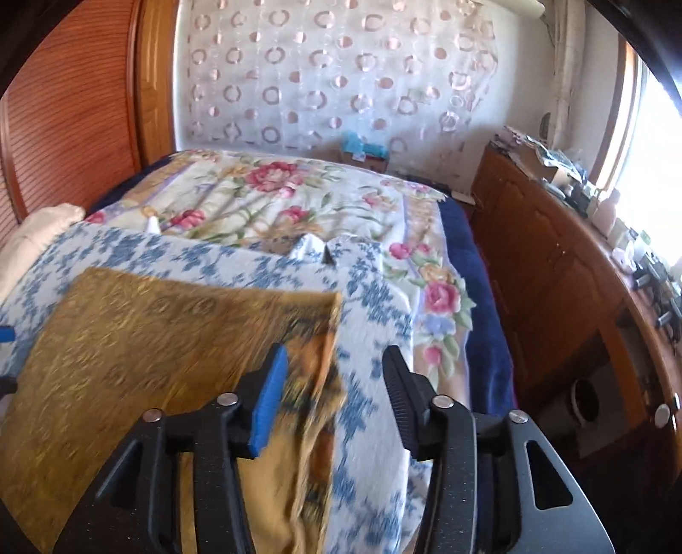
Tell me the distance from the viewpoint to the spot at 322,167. 109 cm
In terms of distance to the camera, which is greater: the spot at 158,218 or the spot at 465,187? The spot at 465,187
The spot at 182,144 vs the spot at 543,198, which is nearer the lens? The spot at 543,198
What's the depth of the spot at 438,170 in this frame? 166 cm
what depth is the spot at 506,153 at 126 cm
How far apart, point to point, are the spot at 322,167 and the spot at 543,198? 107 cm
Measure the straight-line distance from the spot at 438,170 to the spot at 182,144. 207 cm
